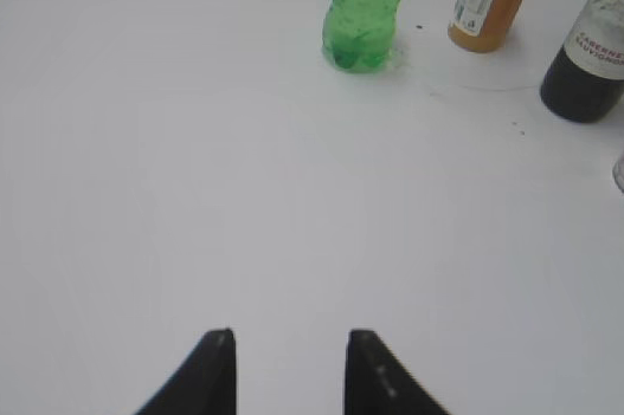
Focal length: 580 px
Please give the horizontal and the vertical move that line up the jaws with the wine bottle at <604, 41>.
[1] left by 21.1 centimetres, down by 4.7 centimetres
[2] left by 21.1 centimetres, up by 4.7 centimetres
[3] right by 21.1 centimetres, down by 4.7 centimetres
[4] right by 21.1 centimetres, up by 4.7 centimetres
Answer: [4] right by 21.1 centimetres, up by 4.7 centimetres
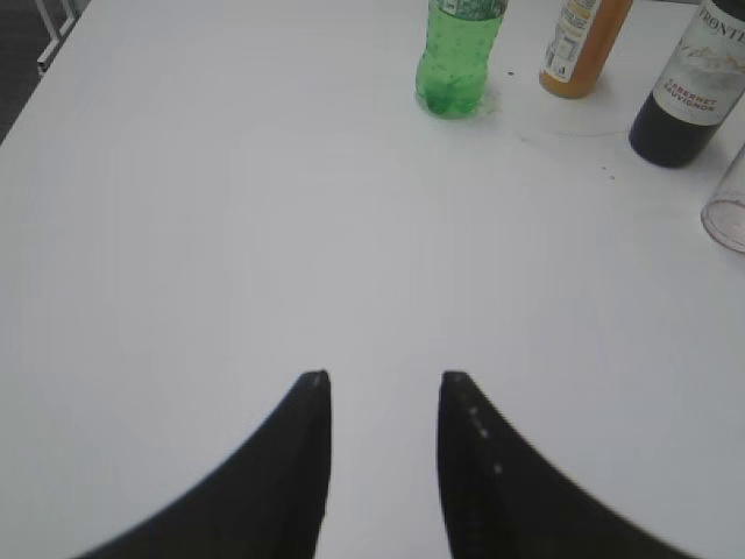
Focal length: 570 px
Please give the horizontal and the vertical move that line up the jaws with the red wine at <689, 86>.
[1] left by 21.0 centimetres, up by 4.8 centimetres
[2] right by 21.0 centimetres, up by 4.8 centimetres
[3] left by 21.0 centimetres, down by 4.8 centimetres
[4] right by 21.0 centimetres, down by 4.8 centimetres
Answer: [2] right by 21.0 centimetres, up by 4.8 centimetres
